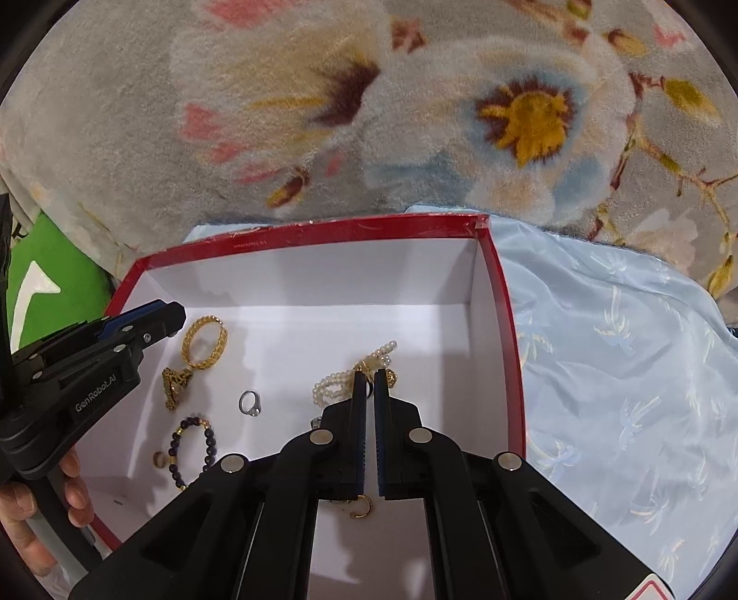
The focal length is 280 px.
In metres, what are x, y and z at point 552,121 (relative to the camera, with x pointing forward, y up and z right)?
(0.128, 0.124, 0.119)

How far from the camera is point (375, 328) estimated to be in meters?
0.225

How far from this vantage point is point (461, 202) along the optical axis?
8.38 inches

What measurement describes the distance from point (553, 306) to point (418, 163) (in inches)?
5.95

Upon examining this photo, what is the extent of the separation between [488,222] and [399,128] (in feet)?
0.294

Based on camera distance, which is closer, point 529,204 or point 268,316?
point 529,204

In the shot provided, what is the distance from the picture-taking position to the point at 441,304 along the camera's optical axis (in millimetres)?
224

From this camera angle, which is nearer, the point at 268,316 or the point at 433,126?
the point at 433,126

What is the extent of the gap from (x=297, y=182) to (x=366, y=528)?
0.260 m

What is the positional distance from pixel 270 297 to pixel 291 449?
7.62 inches

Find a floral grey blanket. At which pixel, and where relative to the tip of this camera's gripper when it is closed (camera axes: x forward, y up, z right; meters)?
[415,115], offset (0.025, 0.164, 0.028)

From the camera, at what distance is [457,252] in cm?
17.5

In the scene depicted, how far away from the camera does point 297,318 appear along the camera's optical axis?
246 millimetres

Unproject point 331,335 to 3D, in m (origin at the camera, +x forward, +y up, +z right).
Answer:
(0.230, -0.021, -0.032)

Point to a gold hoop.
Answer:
[362,508]

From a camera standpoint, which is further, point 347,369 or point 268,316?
point 268,316

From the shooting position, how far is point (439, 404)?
0.183m

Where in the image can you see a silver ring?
(250, 403)

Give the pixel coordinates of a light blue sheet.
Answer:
[623, 369]

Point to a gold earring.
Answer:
[390,376]

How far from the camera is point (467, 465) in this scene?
6.9 centimetres

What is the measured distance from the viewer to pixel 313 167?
0.654ft

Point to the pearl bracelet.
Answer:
(337, 385)
